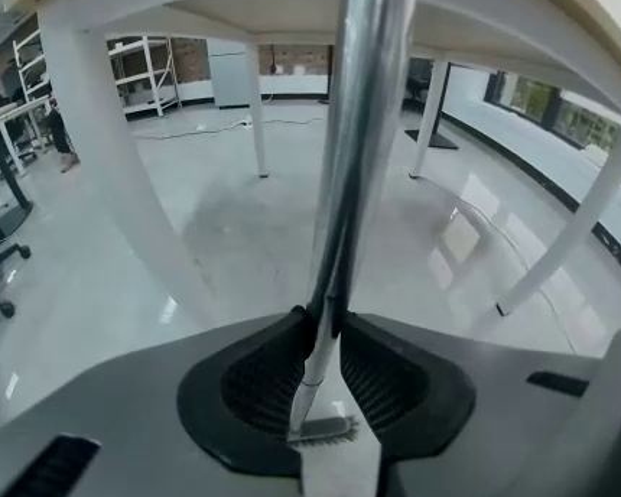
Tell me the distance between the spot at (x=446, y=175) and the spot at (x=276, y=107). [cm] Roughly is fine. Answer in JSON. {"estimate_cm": 209}
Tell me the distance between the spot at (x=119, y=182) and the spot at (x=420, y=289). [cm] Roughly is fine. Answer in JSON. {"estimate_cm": 79}
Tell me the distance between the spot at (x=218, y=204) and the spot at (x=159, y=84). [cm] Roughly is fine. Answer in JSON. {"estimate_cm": 267}
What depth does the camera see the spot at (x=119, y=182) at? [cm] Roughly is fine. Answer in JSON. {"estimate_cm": 19}
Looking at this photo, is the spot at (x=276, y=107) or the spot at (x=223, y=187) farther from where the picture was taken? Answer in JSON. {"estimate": "spot at (x=276, y=107)"}
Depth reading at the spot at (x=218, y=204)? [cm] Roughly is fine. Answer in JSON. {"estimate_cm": 96}
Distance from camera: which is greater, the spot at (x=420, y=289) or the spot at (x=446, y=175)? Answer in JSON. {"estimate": "spot at (x=446, y=175)"}
